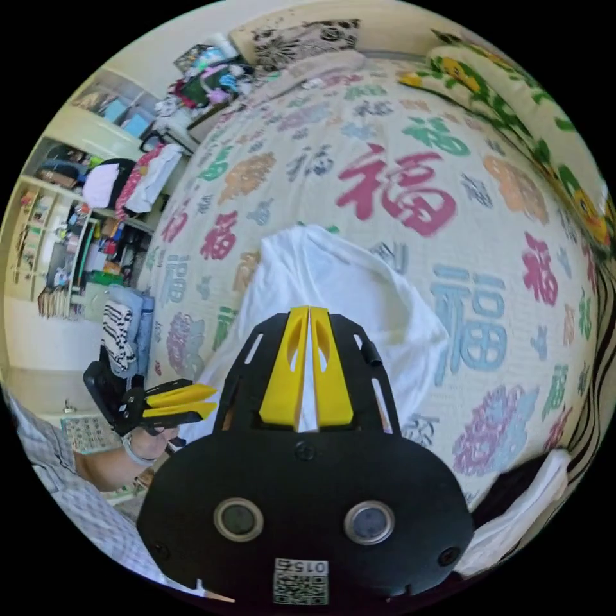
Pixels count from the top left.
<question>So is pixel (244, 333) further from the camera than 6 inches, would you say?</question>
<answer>Yes.</answer>
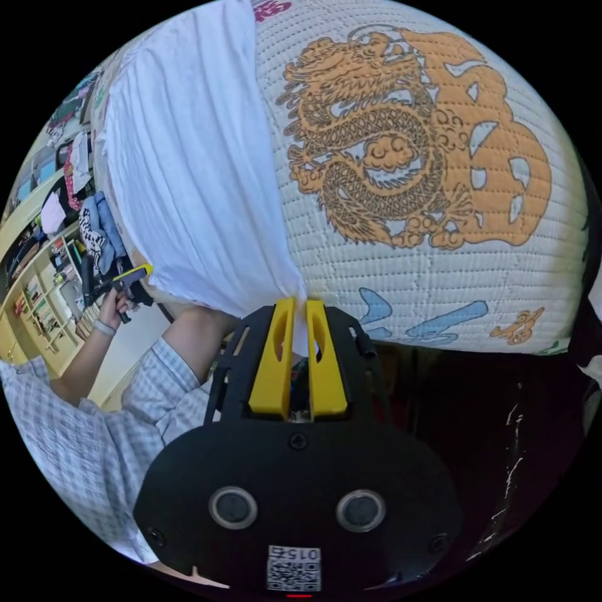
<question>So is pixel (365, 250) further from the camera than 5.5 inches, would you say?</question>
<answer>No.</answer>
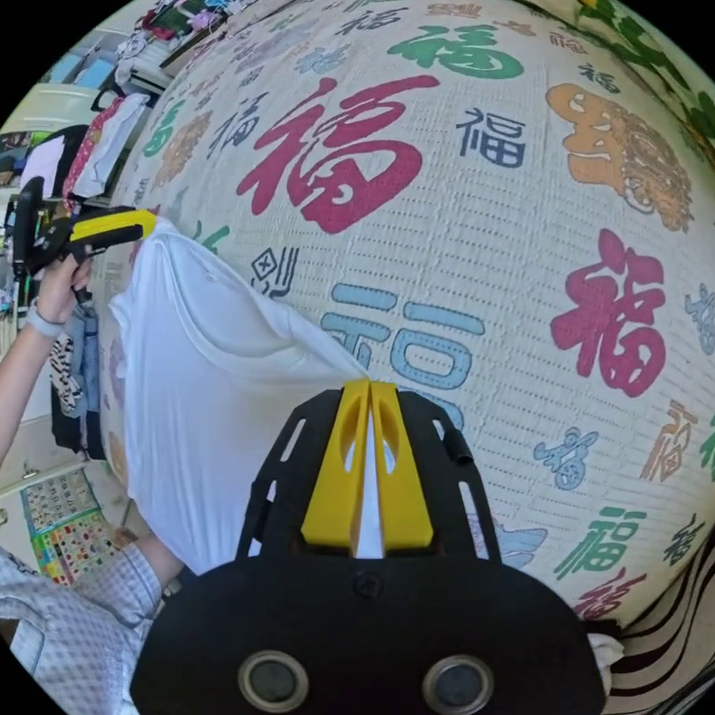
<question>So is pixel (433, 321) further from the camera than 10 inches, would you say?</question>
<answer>No.</answer>
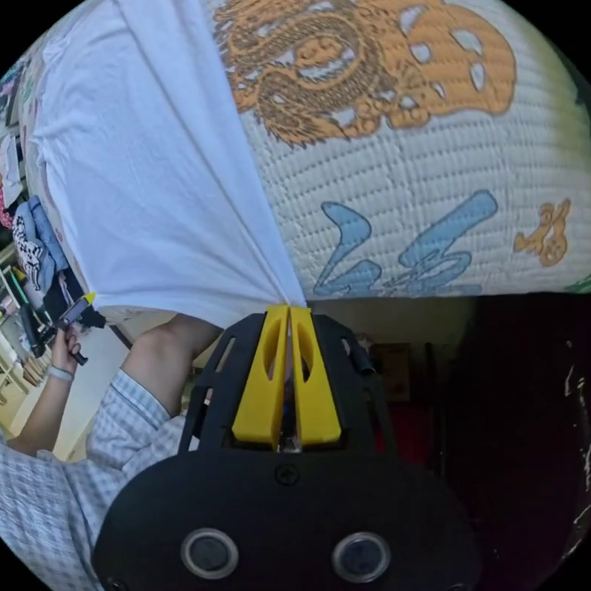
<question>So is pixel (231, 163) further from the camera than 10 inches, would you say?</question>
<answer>No.</answer>
